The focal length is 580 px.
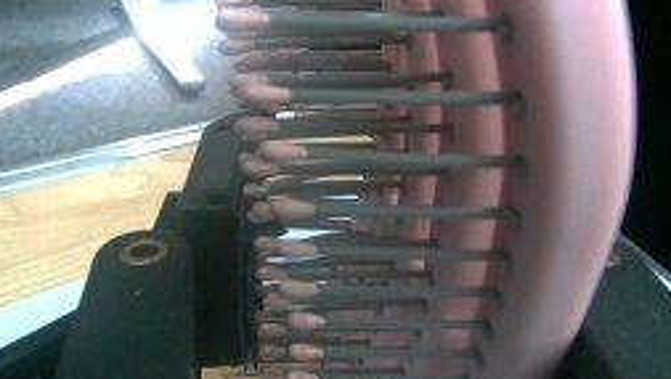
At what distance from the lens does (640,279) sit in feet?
0.245

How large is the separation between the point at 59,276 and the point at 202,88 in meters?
1.242

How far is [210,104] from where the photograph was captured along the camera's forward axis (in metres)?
1.461

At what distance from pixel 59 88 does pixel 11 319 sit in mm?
1243

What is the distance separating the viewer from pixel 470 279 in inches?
2.68

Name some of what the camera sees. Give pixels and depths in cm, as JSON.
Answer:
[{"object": "pink hairbrush", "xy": [526, 91], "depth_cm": 5.6}]

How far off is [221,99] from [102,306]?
1477 mm

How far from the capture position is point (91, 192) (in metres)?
0.371

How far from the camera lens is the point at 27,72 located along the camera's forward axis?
1.369 m

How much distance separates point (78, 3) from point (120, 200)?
5.063 feet

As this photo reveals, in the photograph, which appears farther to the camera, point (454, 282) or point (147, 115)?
point (147, 115)

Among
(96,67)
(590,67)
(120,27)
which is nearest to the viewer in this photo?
(590,67)

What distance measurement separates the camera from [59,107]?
130.9 cm

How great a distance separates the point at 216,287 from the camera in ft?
0.268

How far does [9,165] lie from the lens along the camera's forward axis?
1144 millimetres

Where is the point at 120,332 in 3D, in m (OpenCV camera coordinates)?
(-0.023, 0.015, 0.060)

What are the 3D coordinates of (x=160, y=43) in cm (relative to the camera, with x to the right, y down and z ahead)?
(-48.9, -40.7, 154.5)
